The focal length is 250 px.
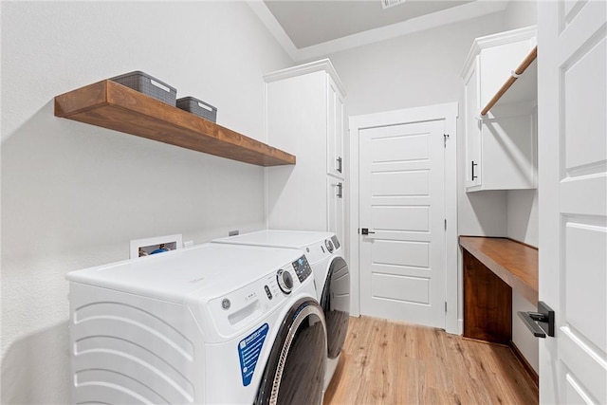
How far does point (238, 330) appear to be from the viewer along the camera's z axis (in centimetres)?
62

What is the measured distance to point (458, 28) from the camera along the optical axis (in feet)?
7.90

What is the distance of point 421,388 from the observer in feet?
5.40

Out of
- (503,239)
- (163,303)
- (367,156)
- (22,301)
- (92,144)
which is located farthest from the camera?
(367,156)

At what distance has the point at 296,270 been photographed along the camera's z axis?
1012 mm

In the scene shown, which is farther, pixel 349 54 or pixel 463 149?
pixel 349 54

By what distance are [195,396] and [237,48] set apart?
2.17m

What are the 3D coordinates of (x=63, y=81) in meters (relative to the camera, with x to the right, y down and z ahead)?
(-0.90, -0.45, 0.94)

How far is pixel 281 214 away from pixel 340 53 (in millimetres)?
2007

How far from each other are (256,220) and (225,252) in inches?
37.3

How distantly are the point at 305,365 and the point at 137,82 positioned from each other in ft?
4.00

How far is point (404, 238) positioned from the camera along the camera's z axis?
2.60 meters

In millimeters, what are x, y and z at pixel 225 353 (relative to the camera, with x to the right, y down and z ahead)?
(-178, 344, 575)

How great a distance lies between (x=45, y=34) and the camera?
2.94ft

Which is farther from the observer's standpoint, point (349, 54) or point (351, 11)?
point (349, 54)

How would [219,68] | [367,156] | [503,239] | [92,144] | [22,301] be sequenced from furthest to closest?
[367,156] > [503,239] > [219,68] > [92,144] > [22,301]

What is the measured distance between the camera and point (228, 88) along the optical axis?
1.86 m

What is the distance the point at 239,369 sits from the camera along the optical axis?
61cm

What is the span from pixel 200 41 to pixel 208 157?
734mm

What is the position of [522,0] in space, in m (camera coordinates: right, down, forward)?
(1.64, -1.52, 1.90)

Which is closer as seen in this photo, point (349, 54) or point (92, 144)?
point (92, 144)

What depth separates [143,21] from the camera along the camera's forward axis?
124cm

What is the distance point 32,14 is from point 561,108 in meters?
1.66
